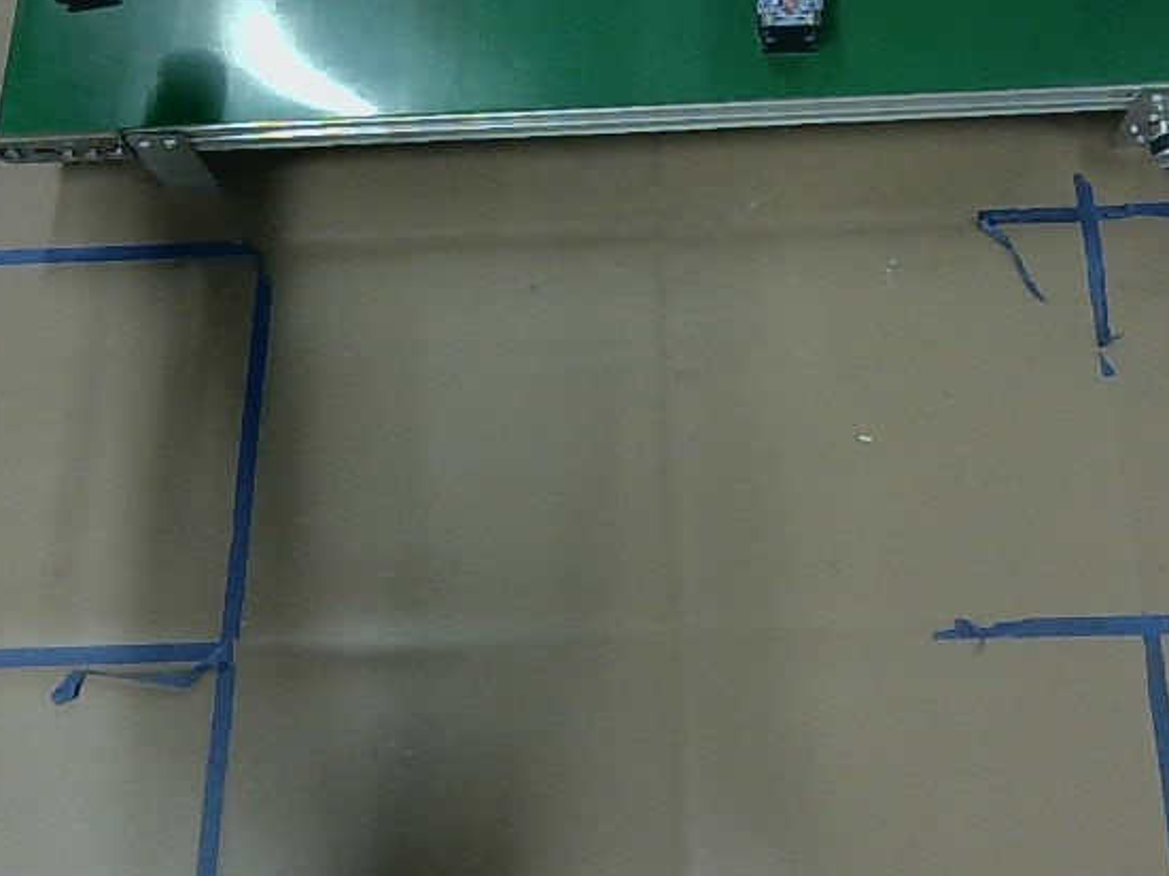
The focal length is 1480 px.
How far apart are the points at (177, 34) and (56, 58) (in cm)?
7.2
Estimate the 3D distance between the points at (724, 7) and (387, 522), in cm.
35.3
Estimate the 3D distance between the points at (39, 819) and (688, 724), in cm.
34.0
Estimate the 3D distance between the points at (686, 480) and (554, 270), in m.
0.148
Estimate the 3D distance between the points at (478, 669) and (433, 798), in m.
0.067
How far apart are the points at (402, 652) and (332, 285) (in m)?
0.223
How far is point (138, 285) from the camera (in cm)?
89.2
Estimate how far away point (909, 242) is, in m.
0.872
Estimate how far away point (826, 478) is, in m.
0.818
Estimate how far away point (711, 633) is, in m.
0.787
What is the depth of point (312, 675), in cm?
78.8
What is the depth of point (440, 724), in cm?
77.6
